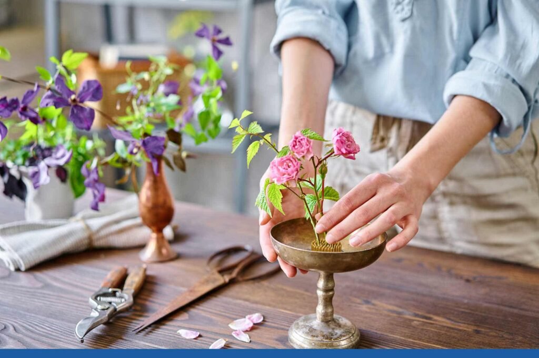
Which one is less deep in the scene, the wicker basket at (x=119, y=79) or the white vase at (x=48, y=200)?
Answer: white vase
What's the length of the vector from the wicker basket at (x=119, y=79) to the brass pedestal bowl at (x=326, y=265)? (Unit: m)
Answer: 1.64
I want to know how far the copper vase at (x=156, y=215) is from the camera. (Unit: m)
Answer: 1.53
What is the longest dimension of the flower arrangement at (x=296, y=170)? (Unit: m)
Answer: 0.22
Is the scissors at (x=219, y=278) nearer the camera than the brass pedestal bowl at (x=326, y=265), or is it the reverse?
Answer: brass pedestal bowl
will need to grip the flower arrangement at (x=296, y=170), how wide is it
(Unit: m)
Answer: 0.15
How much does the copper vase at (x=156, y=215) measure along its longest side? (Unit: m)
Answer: 0.17
